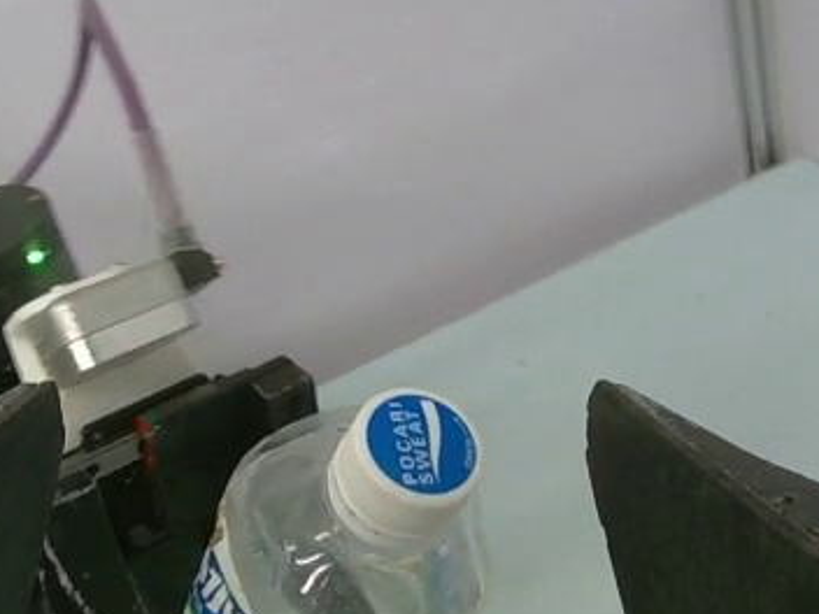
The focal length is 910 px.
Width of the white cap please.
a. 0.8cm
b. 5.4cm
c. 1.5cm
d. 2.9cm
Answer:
d
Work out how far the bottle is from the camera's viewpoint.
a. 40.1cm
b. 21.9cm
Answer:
b
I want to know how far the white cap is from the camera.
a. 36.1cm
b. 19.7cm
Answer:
b
